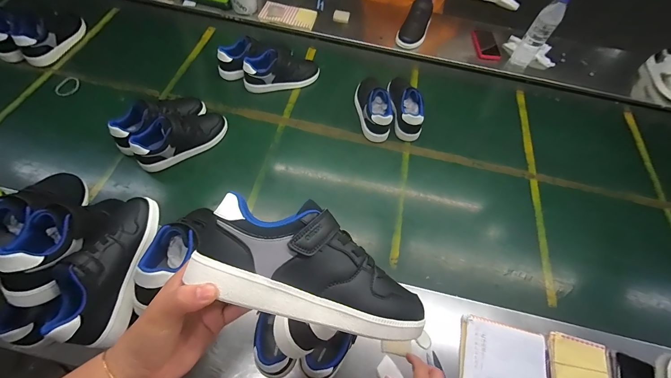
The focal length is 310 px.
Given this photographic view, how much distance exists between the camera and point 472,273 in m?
0.67

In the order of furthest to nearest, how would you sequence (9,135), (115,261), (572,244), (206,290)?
(572,244)
(9,135)
(115,261)
(206,290)

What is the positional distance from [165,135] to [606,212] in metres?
1.40

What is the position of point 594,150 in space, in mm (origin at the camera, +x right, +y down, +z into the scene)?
(783, -116, 928)

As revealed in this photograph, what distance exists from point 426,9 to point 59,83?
1131 mm

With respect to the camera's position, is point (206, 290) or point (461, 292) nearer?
point (206, 290)

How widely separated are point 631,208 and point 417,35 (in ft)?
2.93

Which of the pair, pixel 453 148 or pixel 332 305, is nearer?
pixel 332 305

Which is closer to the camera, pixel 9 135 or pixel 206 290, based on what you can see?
pixel 206 290

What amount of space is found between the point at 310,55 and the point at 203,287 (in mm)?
925

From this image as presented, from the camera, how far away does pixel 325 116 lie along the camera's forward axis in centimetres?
103.7

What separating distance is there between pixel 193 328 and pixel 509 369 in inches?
21.96

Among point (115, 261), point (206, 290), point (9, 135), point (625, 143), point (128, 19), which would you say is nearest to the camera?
point (206, 290)

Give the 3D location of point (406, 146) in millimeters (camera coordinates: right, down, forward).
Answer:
(193, -116, 841)

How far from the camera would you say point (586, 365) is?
562mm

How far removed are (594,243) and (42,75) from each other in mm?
1790

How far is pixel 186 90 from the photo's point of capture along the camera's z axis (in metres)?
1.23

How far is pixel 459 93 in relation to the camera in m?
1.03

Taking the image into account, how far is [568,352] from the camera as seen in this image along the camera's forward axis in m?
0.57

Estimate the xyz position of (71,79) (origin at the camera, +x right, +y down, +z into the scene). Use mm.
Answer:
(-741, -307, 860)

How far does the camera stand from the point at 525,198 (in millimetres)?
789

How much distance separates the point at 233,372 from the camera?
0.53m

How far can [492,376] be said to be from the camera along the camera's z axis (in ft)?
1.78
